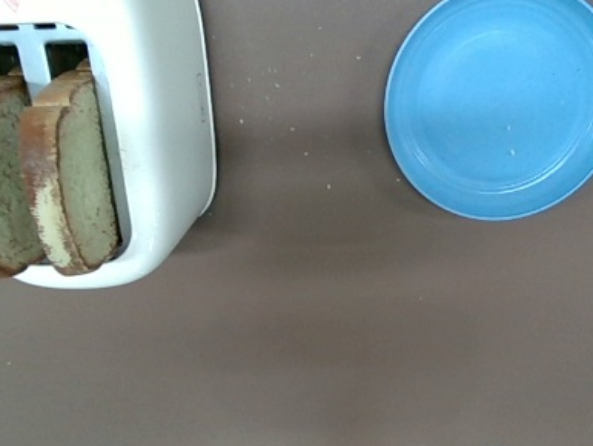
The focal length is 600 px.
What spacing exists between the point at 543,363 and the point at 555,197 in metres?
0.187

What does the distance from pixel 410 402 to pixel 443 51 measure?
355mm

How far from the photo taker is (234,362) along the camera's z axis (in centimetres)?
61.6

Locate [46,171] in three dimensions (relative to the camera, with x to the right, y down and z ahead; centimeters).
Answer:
(-12.5, -2.6, 31.1)

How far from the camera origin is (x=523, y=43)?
480 millimetres

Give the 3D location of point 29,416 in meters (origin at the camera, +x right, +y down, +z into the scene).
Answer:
(-0.286, 0.209, 0.659)

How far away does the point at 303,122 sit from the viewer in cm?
52.3

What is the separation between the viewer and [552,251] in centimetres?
54.5

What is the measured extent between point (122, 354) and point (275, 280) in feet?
0.598

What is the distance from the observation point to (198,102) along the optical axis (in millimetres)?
478

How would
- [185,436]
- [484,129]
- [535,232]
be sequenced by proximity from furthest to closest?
[185,436] → [535,232] → [484,129]

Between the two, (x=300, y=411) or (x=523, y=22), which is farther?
(x=300, y=411)

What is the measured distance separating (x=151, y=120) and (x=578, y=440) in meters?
0.552

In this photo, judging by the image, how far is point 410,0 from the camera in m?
0.481

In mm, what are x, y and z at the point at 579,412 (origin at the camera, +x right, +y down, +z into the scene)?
(302, 202, 605)

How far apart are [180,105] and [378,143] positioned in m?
0.183

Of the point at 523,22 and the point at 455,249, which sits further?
the point at 455,249

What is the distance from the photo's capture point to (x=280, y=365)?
0.613 m

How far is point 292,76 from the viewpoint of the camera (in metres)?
0.510

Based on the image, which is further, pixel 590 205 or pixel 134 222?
pixel 590 205

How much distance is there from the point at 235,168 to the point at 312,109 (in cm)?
8.7

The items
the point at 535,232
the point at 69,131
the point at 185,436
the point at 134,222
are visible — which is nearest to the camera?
the point at 69,131

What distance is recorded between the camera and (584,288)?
1.823 ft
